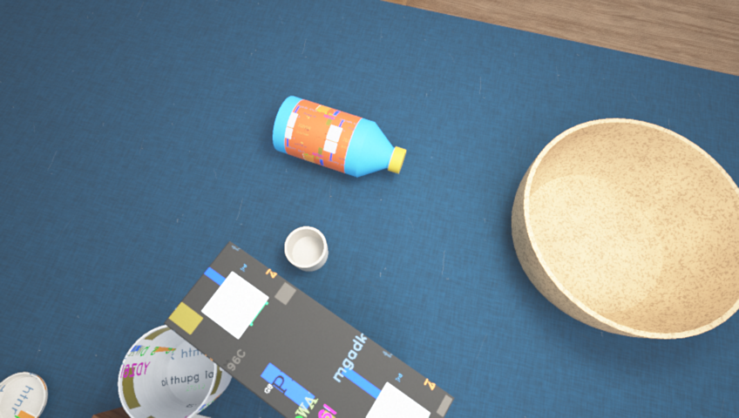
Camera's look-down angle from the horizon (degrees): 71
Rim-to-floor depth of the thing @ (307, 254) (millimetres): 30
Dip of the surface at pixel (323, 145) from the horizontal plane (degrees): 44
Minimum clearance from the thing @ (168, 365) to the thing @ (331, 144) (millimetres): 217
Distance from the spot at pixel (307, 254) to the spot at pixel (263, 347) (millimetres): 255
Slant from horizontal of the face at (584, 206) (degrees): 0
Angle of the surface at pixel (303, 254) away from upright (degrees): 90
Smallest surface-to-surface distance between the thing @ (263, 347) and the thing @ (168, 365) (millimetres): 17
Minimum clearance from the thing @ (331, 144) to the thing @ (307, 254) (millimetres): 78
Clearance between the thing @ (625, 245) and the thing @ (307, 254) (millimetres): 204
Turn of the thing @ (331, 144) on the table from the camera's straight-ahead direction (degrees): 71
